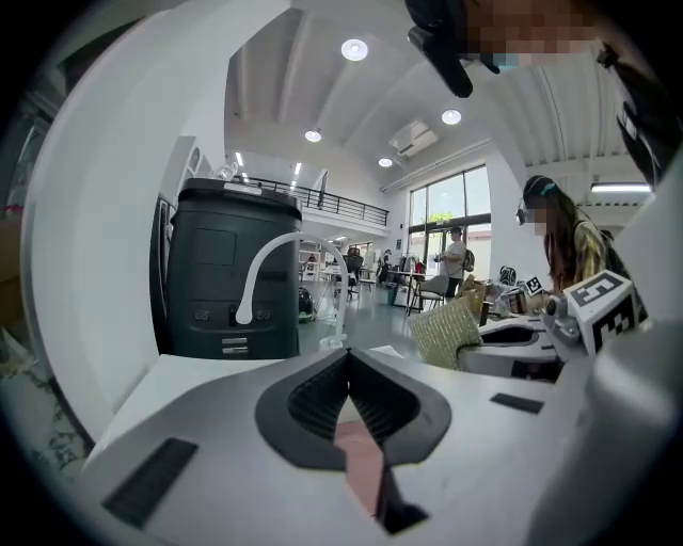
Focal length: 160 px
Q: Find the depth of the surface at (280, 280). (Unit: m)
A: 0.62 meters
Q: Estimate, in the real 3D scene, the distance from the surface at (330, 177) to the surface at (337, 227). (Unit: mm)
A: 1856 millimeters
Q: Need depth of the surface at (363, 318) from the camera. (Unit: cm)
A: 245 centimeters
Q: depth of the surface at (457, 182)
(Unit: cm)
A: 403 centimeters
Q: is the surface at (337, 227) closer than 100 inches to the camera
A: no
